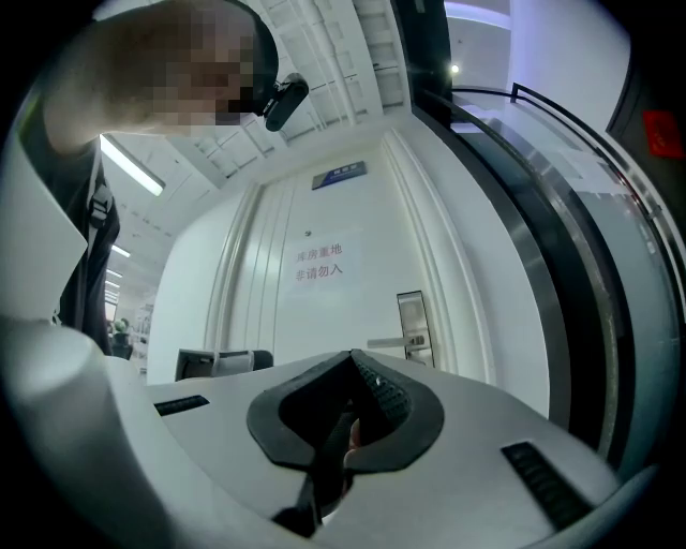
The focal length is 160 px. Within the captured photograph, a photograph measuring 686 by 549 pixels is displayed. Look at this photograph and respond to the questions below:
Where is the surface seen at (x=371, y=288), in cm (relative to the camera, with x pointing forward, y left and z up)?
(43.1, -7.3, -4.6)

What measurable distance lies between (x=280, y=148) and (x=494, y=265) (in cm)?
140.0

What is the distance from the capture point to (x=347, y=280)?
462 millimetres

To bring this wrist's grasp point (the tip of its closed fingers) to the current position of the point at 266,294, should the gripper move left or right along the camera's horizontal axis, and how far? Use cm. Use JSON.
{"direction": "left", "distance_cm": 27.0}

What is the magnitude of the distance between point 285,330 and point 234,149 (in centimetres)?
153.6

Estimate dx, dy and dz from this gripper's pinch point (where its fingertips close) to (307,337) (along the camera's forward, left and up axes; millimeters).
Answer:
(329, 99, -133)

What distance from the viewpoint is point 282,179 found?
81.7 cm

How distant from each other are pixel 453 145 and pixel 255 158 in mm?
1449

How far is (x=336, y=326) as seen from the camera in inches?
16.63

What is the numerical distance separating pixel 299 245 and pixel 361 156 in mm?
531

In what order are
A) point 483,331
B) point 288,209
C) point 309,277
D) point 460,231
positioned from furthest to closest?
point 288,209 > point 309,277 > point 460,231 > point 483,331

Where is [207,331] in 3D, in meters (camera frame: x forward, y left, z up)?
(0.518, 0.554, -0.243)

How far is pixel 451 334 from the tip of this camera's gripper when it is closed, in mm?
323

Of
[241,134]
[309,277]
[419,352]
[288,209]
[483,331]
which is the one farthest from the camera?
[241,134]

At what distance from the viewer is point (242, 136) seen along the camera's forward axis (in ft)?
3.046

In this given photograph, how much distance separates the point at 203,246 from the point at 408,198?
1.157 m

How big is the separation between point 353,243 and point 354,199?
0.642 feet

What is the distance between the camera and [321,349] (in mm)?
410

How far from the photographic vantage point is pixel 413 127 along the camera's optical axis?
0.648 meters

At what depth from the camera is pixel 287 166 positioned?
2.700ft

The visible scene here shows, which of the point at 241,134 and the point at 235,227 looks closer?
the point at 235,227

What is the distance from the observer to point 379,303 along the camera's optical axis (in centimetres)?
40.9

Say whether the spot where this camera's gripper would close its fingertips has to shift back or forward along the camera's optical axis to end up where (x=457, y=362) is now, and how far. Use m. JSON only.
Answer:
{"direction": "forward", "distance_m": 0.171}

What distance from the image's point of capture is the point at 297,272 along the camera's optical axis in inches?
20.86

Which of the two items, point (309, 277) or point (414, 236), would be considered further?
point (309, 277)

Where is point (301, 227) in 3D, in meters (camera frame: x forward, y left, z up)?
(0.607, 0.166, 0.171)

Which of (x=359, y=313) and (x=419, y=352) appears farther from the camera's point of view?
(x=359, y=313)
